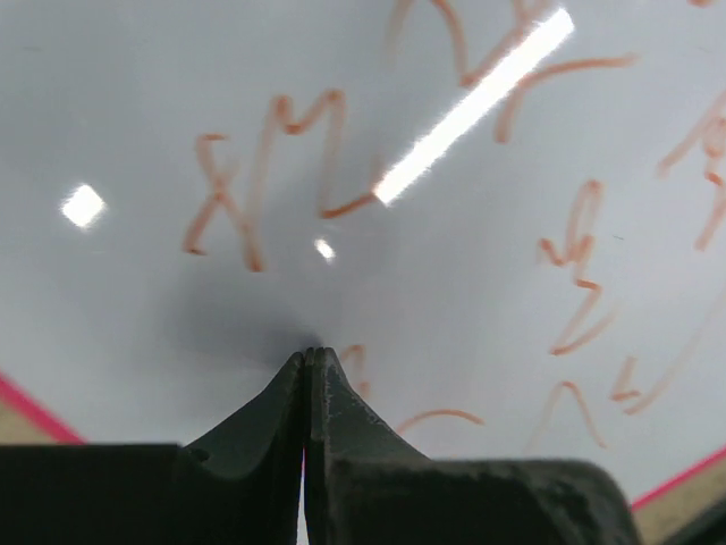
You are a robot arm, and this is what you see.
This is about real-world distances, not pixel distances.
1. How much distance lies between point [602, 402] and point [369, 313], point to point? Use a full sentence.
Measured in 3D, the distance from point [602, 402] to point [369, 313] is 11.4 cm.
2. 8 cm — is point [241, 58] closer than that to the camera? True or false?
false
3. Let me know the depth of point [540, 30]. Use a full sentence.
From the viewpoint of this photo, point [540, 30] is 12.6 cm away.
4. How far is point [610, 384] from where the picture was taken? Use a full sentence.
Relative to the camera, point [610, 384] sits at a depth of 19.5 cm.
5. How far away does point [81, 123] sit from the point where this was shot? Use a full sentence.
The image puts point [81, 123] at a depth of 10.7 cm.
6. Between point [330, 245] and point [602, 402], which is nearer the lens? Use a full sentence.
Of point [602, 402] and point [330, 245], the shallower in depth is point [330, 245].
